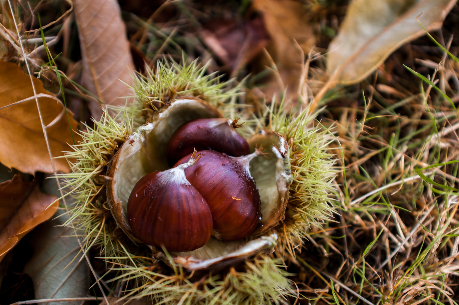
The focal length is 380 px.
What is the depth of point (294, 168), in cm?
14.1
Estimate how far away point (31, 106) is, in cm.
14.9
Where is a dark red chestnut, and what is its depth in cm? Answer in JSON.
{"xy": [169, 211], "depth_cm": 12.3}
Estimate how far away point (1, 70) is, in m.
0.143
